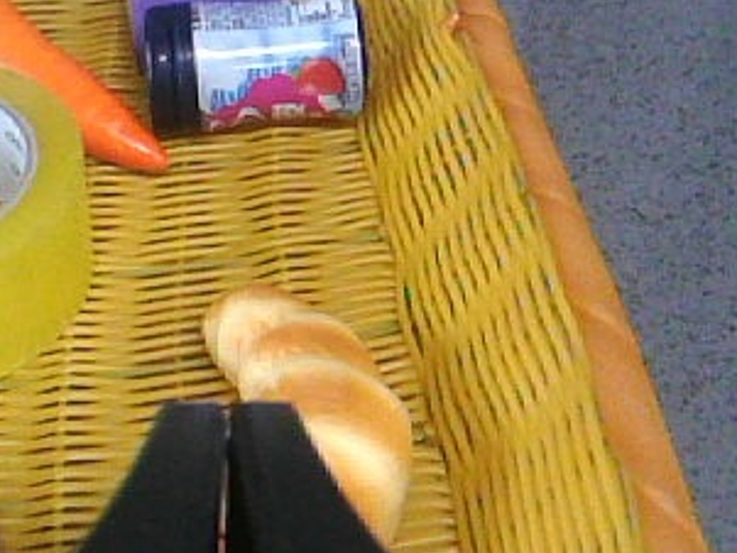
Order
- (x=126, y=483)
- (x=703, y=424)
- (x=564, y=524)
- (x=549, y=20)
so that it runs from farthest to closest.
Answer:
1. (x=549, y=20)
2. (x=703, y=424)
3. (x=564, y=524)
4. (x=126, y=483)

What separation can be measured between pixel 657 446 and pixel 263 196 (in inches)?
7.33

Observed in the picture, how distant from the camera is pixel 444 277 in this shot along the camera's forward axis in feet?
1.212

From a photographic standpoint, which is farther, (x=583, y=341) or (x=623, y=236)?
(x=623, y=236)

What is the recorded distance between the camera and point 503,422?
324 mm

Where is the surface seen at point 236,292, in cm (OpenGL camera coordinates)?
(-3.9, -0.5, -35.4)

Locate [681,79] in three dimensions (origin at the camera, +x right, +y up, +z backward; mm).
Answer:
(123, 79, -495)

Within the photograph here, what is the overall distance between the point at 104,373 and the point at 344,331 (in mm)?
81

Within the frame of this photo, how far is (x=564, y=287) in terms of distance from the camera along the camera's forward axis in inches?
12.49

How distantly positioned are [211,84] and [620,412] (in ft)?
0.648

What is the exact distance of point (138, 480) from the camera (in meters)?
0.095

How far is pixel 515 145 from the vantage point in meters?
0.360

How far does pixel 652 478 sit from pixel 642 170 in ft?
0.672

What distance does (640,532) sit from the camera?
0.265 meters

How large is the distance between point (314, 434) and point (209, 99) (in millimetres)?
163

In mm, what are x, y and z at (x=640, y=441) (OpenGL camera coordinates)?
(59, -36, -279)

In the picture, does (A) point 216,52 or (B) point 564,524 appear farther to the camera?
(A) point 216,52

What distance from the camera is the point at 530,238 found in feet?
1.112

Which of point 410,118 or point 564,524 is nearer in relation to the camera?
point 564,524

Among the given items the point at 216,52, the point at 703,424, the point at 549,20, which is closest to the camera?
the point at 703,424

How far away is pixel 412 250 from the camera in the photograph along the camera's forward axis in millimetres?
390

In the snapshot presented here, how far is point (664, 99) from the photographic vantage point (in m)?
0.485

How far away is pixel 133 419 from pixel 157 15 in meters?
0.153
